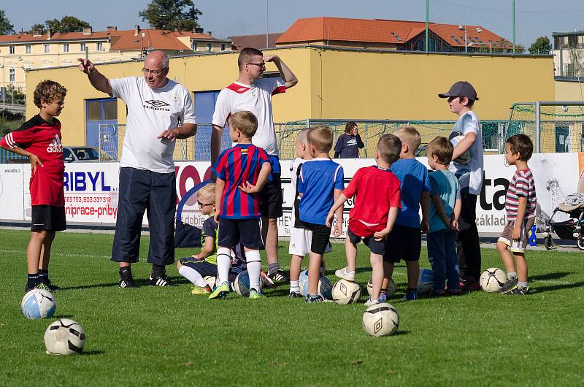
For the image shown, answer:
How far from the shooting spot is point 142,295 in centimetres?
1742

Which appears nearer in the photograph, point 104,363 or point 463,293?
point 104,363

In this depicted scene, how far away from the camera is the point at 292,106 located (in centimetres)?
7752

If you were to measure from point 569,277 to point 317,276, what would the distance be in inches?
208

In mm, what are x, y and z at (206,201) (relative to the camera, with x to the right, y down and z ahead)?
(-908, 82, 18985)

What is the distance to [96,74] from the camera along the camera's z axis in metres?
17.6

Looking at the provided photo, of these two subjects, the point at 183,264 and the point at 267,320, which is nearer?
the point at 267,320

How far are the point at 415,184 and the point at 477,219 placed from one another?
14.5 metres

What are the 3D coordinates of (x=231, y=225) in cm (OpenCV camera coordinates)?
(-56, 30, 1665)

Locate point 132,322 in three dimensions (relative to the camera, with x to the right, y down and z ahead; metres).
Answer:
(-1.26, 1.02, 14.05)

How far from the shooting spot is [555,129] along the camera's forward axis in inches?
1510

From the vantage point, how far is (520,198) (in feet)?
55.5

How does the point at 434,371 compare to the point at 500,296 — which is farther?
the point at 500,296

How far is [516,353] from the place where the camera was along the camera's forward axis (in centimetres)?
1120

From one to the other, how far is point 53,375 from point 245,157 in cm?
641

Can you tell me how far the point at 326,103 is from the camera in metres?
77.5

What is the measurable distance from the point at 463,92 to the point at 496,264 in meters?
6.36

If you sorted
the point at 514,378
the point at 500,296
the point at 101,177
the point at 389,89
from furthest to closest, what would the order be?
the point at 389,89 > the point at 101,177 > the point at 500,296 > the point at 514,378

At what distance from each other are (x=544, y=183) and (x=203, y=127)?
70.4 feet

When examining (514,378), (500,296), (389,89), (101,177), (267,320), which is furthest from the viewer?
(389,89)

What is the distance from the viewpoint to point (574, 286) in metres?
18.4

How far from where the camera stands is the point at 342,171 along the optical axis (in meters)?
16.1

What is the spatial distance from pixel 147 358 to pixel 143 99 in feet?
24.9
